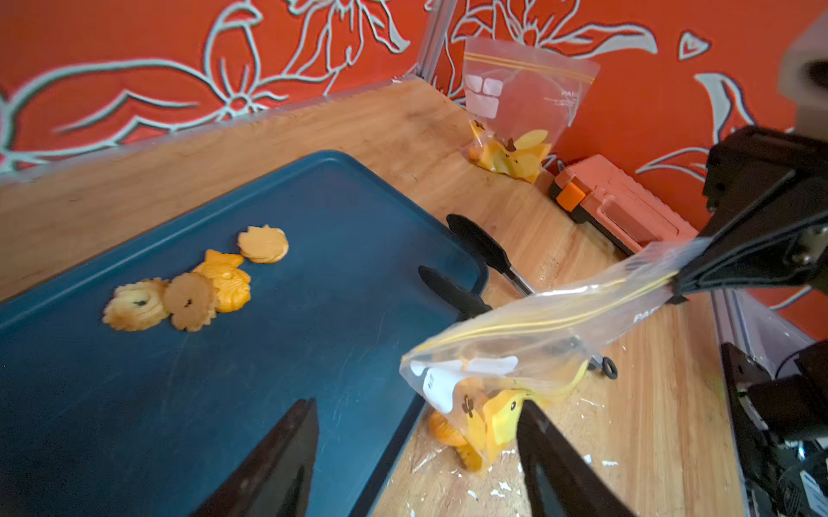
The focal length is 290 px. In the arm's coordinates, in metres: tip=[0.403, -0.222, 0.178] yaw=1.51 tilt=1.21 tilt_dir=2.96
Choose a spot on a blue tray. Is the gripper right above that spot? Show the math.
Blue tray: pixel (313, 358)
Where the gripper would land: (356, 473)
Error right in the picture ≈ -0.044 m
Error up in the picture ≈ 0.070 m
Picture right, in the arm's axes = (cos(yaw), sin(yaw)) = (cos(1.51), sin(1.51)) = (0.061, 0.998)
Picture up, in the arm's axes = (-sin(yaw), cos(yaw)) = (-0.998, 0.061)
Move = error right × picture right + error up × picture up = -0.044 × (0.061, 0.998) + 0.070 × (-0.998, 0.061) = (-0.073, -0.040) m
New position = tip + move = (0.403, -0.222) + (-0.073, -0.040) = (0.330, -0.262) m
Distance to move = √((-0.073)² + (-0.040)²) = 0.083 m
Lined up (within 0.02 m)? 0.083 ≥ 0.02, so no
